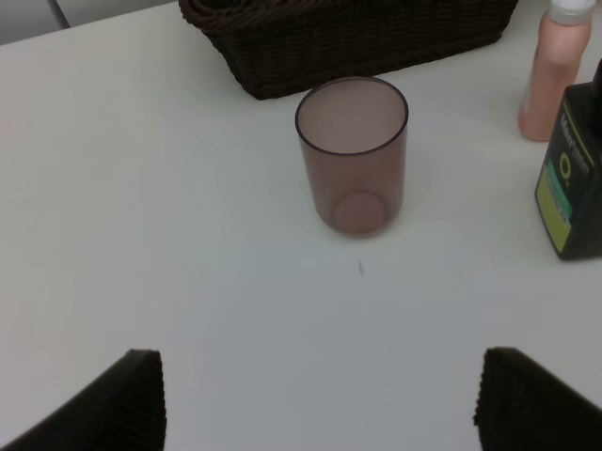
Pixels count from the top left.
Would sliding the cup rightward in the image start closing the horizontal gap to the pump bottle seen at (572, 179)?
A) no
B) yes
B
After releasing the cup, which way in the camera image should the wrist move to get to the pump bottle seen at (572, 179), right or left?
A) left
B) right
B
